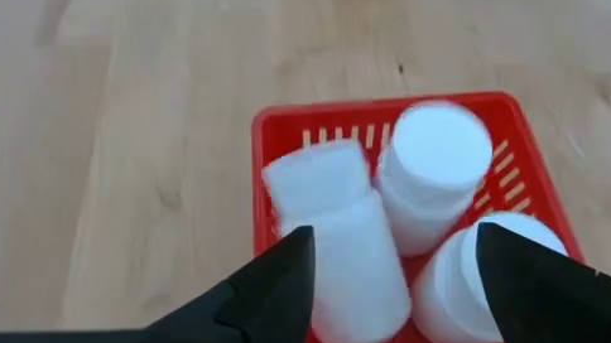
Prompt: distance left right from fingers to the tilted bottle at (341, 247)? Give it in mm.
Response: 14 mm to the left

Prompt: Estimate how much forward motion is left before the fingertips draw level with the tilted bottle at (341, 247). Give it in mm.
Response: 13 mm

